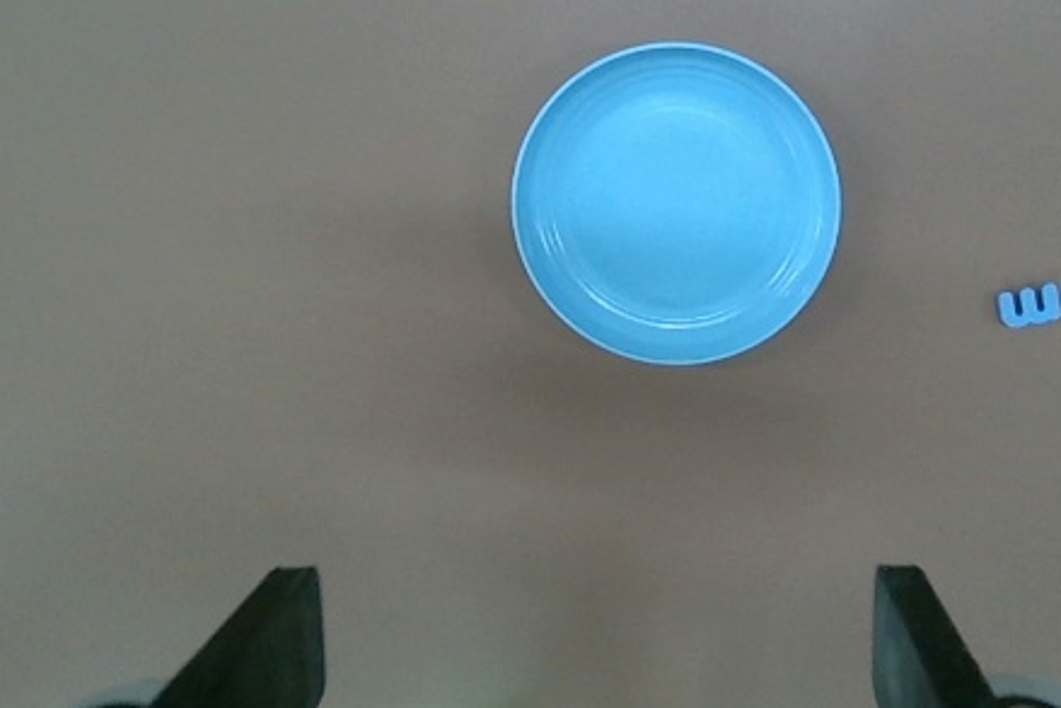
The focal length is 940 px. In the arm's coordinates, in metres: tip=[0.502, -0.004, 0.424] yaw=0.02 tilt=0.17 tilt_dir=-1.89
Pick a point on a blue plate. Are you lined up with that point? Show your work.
Blue plate: pixel (677, 184)
Going straight down, the gripper lands at: (682, 163)
Offset right in the image ≈ -0.002 m
Offset up in the image ≈ -0.013 m
Image right, in the arm's axes = (cos(yaw), sin(yaw)) = (cos(0.02), sin(0.02)) = (1.000, 0.020)
Image up, in the arm's axes = (-sin(yaw), cos(yaw)) = (-0.020, 1.000)
Move = offset right · image right + offset up · image up = -0.002 · (1.000, 0.020) + (-0.013) · (-0.020, 1.000) = (-0.002, -0.013) m
New position = tip + move = (0.502, -0.004) + (-0.002, -0.013) = (0.500, -0.017) m
Distance to move = √((-0.002)² + (-0.013)²) = 0.013 m
Lined up (within 0.02 m)? 0.013 < 0.02, so yes
